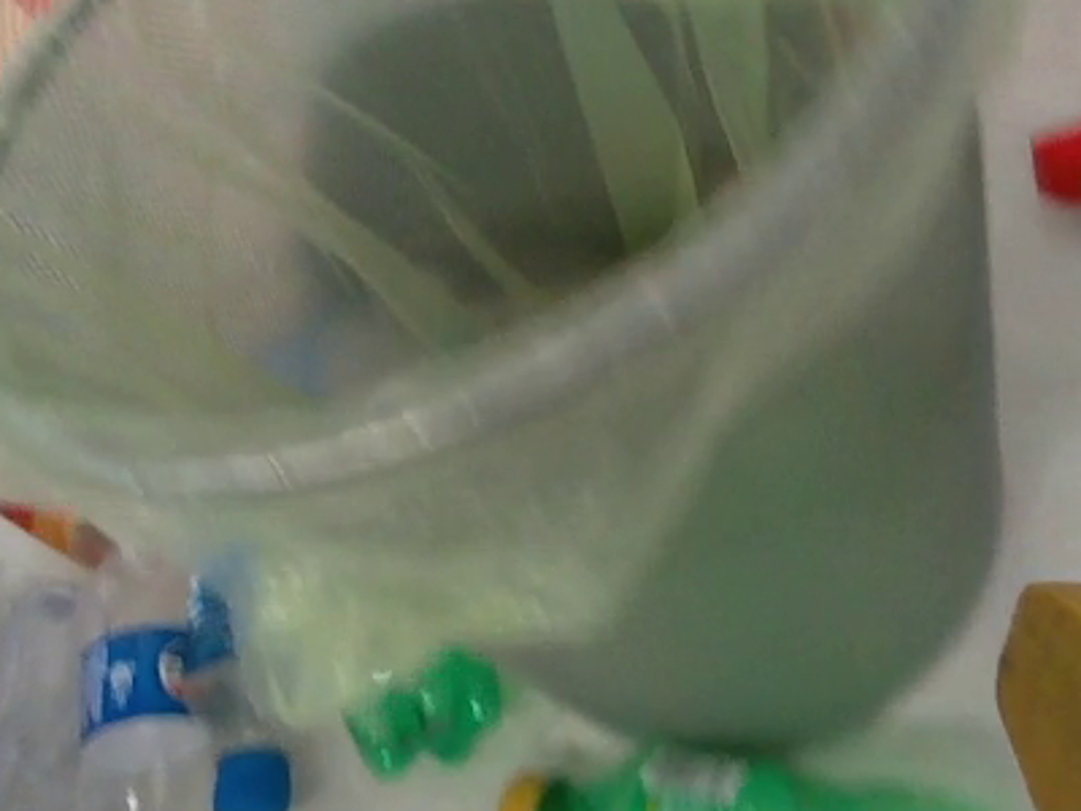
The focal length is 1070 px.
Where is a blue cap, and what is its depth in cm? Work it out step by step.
Position in the image: (252, 779)
Opposite edges: (214, 788), (290, 788)
Span in pixels = 290 - 214 = 76 px
Actual span ≈ 3.0 cm
Distance from the camera = focal length × actual span / span in pixels = 1070 × 3.0 / 76 = 42.2 cm
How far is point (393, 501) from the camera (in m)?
0.174
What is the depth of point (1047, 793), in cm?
8.8
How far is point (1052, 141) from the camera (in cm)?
43.4
